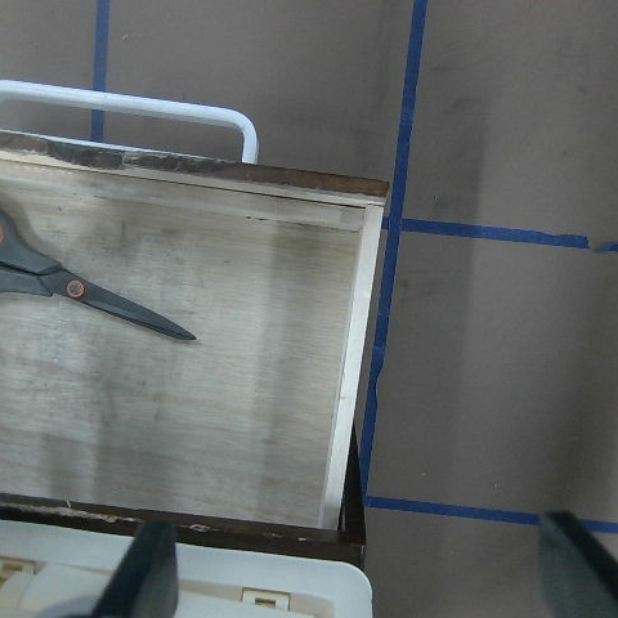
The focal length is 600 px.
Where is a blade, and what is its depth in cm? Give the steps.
Position in the image: (65, 283)
Endpoints: (43, 275), (183, 328)
Size in pixels = sqrt((183 - 43)^2 + (328 - 275)^2) = 150 px
True size ≈ 9.5 cm
Distance = focal length * true size / size in pixels = 600 * 9.5 / 150 = 38.0 cm
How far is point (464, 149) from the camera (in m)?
0.468
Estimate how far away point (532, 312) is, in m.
0.486
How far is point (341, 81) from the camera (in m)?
0.465
